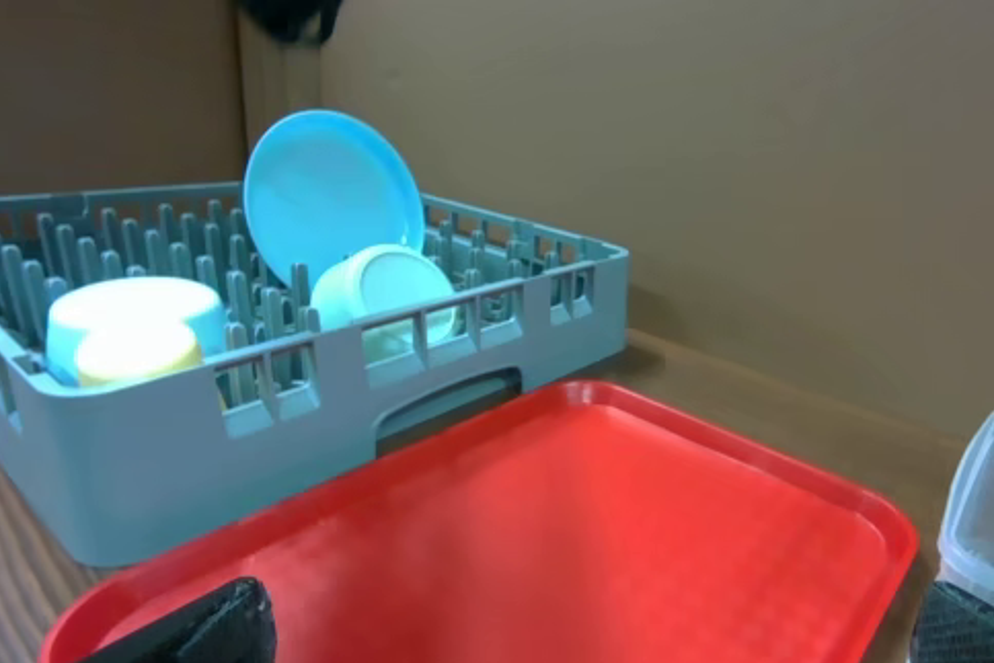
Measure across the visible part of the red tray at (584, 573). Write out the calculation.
True size ≈ 41.2 cm
Edge pixels: (157, 560), (910, 560)
Size in pixels = 910 - 157 = 753 px
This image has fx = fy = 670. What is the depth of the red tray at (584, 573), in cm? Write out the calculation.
Depth = focal length * true size / size in pixels = 670 * 41.2 / 753 = 36.7 cm
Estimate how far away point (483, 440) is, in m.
0.494
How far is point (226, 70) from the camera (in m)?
0.902
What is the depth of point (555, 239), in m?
0.701
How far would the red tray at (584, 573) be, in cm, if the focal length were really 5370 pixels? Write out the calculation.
Depth = focal length * true size / size in pixels = 5370 * 41.2 / 753 = 293.8 cm
